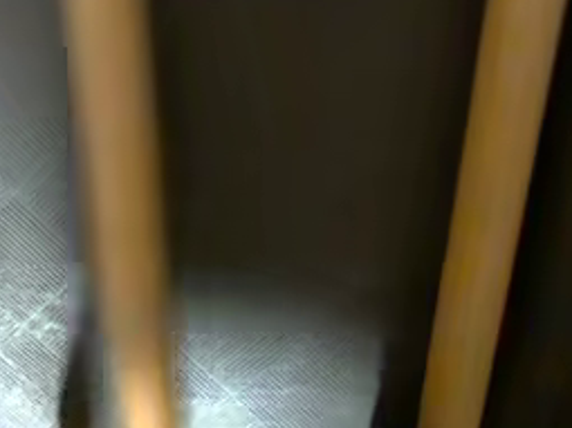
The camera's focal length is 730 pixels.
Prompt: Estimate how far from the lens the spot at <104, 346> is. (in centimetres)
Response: 9.3 centimetres

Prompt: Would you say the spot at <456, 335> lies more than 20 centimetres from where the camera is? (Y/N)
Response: N

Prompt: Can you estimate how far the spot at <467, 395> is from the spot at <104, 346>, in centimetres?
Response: 4.6 centimetres

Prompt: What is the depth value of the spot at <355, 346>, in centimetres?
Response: 9.2 centimetres

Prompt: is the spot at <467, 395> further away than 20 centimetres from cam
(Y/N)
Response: N

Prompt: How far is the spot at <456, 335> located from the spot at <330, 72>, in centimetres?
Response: 3.4 centimetres

